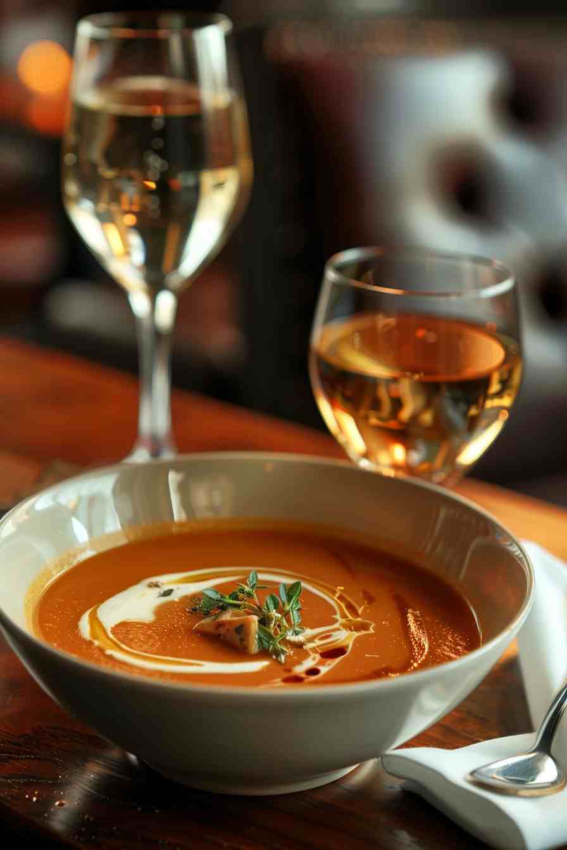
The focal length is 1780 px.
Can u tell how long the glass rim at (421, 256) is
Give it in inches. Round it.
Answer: 3 inches
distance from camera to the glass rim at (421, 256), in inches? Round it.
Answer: 28 inches
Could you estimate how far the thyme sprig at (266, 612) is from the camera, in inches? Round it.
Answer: 22 inches
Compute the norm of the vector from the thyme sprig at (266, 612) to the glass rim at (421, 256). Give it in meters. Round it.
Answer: 0.21 meters
